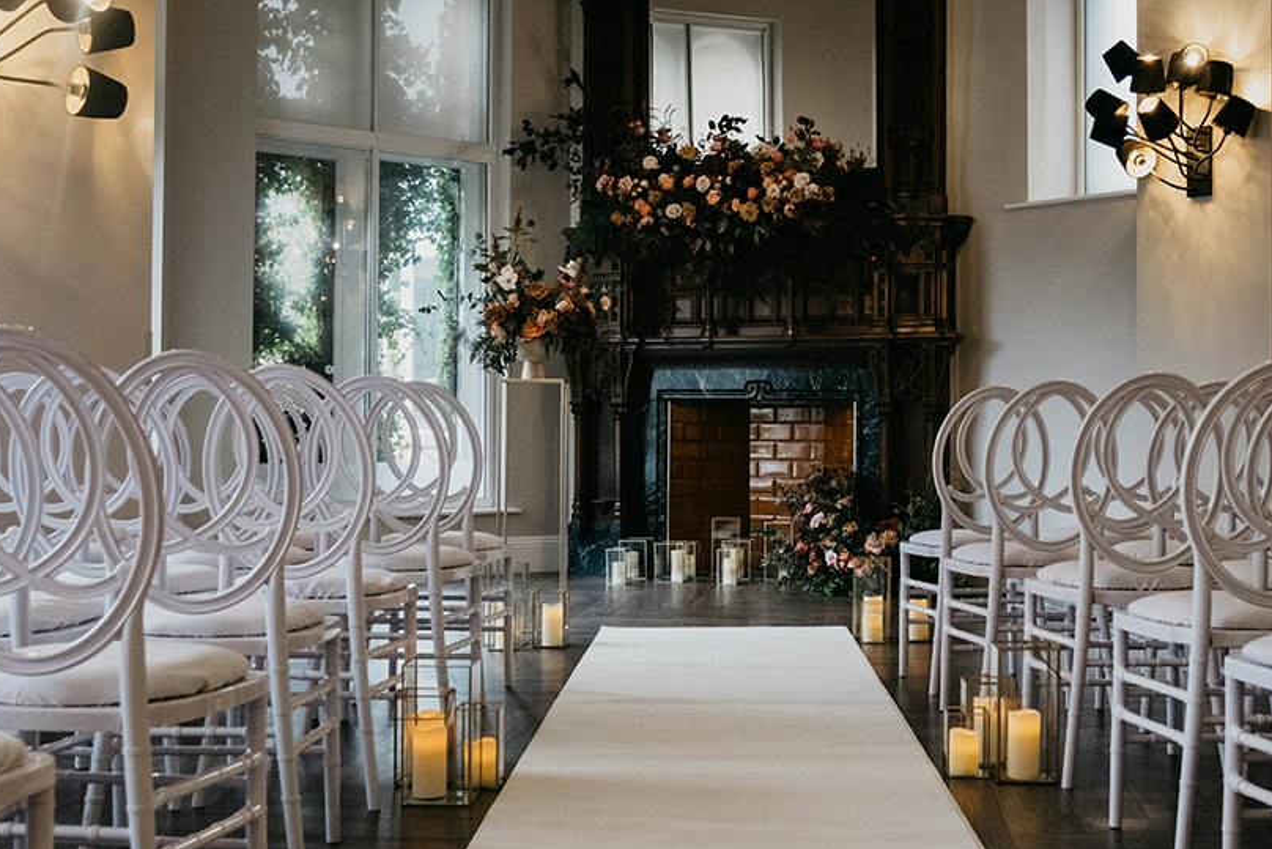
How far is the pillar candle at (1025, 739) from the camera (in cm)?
405.1
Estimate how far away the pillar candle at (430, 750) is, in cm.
375.4
